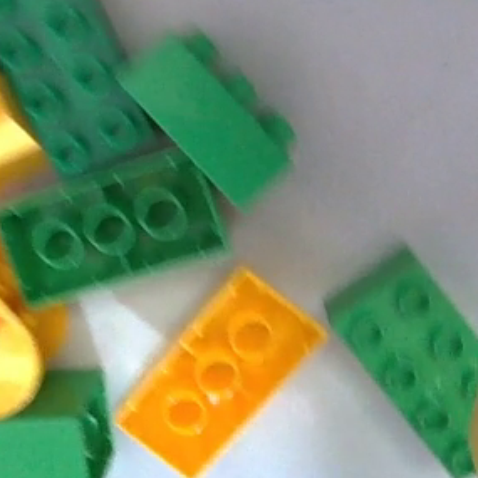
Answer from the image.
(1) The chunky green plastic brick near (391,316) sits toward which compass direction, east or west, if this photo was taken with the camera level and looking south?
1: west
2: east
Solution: 1
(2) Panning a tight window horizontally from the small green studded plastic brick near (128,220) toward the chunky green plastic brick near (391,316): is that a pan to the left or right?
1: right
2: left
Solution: 1
